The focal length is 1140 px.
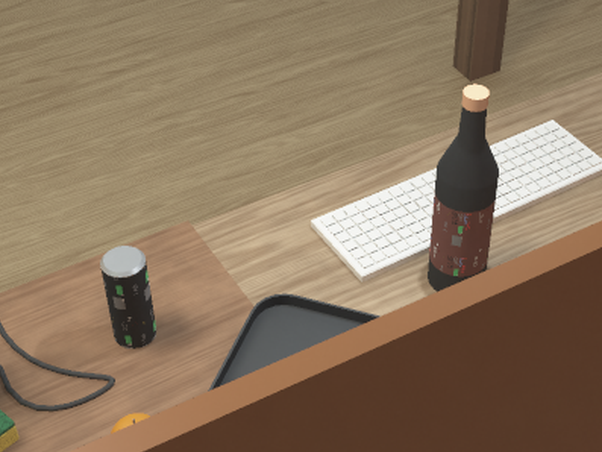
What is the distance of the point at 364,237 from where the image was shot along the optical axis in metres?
1.546

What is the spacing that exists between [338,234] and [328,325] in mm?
156

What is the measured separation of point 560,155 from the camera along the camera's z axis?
166.8cm

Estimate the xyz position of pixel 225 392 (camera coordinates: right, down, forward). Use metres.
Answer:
(-0.043, 0.095, 0.652)

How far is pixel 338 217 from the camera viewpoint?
1.576 meters

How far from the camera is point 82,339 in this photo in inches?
56.74

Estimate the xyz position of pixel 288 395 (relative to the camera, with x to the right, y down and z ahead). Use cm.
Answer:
(-0.7, 9.8, 65.9)

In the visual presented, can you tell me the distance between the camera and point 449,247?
1.427 meters

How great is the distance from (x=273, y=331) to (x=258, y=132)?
5.157ft

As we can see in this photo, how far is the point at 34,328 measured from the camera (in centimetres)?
145.6

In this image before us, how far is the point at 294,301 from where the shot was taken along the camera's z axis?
1466mm

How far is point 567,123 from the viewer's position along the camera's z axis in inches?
68.99

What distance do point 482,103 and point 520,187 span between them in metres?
0.345

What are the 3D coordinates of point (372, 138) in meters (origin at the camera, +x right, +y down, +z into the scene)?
(0.184, -0.225, 2.939)

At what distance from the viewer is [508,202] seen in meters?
1.593
